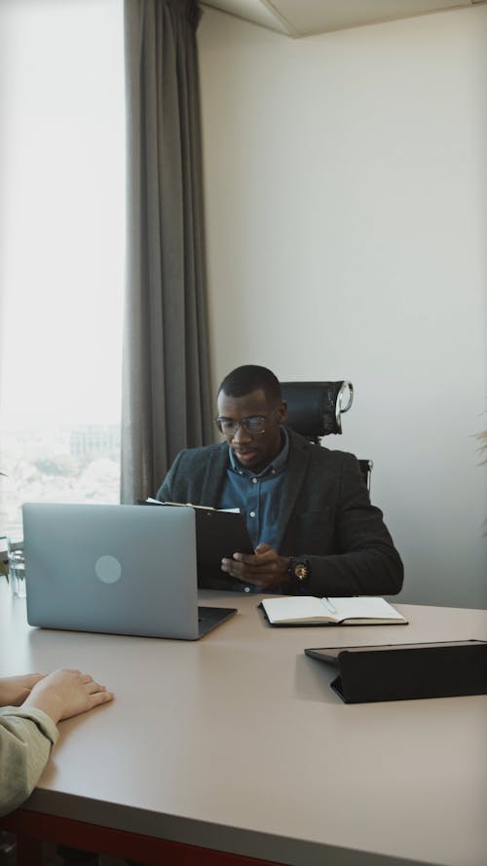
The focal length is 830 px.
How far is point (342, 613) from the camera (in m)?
1.82
